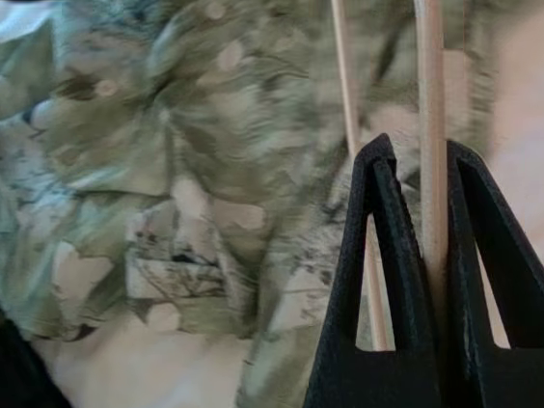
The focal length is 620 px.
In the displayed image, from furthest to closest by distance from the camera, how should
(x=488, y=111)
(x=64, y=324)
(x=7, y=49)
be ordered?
(x=7, y=49) → (x=64, y=324) → (x=488, y=111)

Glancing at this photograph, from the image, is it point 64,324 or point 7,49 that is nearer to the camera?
point 64,324

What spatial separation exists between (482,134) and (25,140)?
0.351 meters

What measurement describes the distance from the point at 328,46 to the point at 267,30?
6.0 cm

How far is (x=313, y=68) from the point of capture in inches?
15.74

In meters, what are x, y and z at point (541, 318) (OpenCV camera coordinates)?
(0.039, 0.017, 0.085)

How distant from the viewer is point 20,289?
466 millimetres

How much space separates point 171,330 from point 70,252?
3.38 inches

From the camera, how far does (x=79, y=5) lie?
0.508 meters

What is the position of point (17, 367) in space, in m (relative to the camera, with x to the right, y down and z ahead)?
(-0.200, 0.130, 0.540)

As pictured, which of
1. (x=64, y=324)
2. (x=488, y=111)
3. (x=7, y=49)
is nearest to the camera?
(x=488, y=111)

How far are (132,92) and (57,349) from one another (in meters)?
0.200

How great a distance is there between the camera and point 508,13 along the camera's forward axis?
0.336 m

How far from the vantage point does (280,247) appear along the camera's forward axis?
0.378m

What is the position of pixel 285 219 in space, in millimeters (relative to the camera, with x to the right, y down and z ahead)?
(9, 9, 383)

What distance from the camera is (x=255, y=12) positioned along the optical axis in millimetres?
441

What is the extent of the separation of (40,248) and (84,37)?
0.156m

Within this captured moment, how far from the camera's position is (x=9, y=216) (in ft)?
1.648

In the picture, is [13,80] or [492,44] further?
[13,80]

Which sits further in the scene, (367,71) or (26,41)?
(26,41)

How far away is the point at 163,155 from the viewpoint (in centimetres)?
41.6

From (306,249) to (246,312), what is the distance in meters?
0.052

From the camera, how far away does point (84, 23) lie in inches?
19.34
